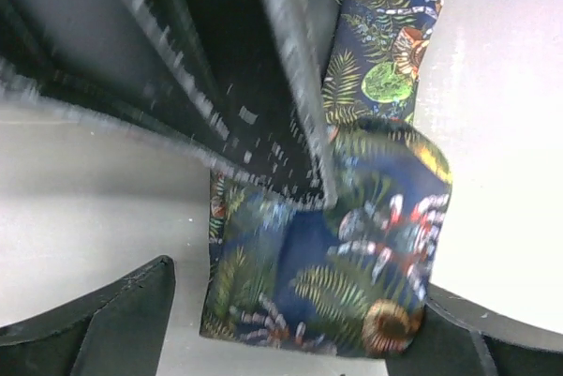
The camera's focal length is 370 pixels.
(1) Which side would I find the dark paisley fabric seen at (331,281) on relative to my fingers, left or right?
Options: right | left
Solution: right
